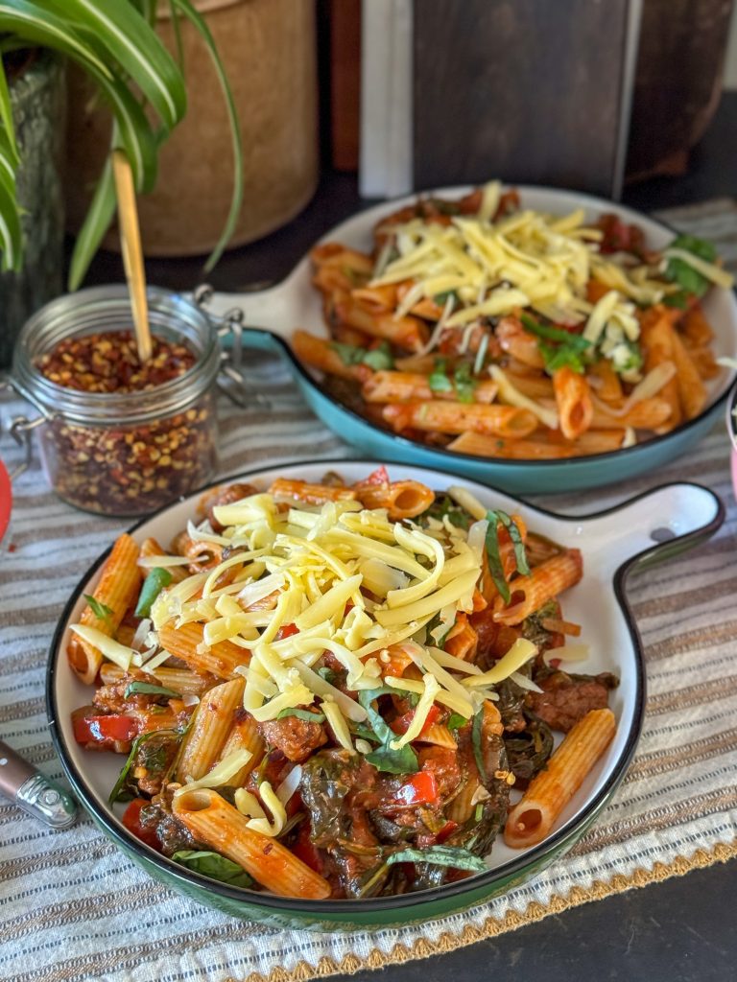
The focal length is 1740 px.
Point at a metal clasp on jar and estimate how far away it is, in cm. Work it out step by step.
Pixel: (231, 353)
Opposite edges: (207, 283), (249, 408)
Size in the image = sqrt((249 - 207)^2 + (408 - 283)^2) = 132 px
Real size ≈ 5.5 cm
Depth = focal length * real size / size in the image = 1740 * 5.5 / 132 = 72.5 cm
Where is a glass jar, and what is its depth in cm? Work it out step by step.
Pixel: (124, 423)
Opposite edges: (100, 288), (144, 514)
Size in the image = sqrt((144 - 100)^2 + (514 - 288)^2) = 230 px
Real size ≈ 8.9 cm
Depth = focal length * real size / size in the image = 1740 * 8.9 / 230 = 67.3 cm
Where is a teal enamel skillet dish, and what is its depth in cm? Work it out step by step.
Pixel: (586, 607)
Opposite edges: (106, 832), (720, 524)
Size in the image = sqrt((720 - 106)^2 + (832 - 524)^2) = 687 px
Real size ≈ 23.2 cm
Depth = focal length * real size / size in the image = 1740 * 23.2 / 687 = 58.8 cm
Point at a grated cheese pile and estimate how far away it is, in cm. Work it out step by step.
Pixel: (336, 606)
Opposite edges: (162, 591), (534, 647)
Size in the image = sqrt((534 - 162)^2 + (647 - 591)^2) = 376 px
Real size ≈ 12.2 cm
Depth = focal length * real size / size in the image = 1740 * 12.2 / 376 = 56.5 cm
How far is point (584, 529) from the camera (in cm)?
64.6
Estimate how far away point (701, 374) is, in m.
0.729
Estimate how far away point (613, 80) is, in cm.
79.1
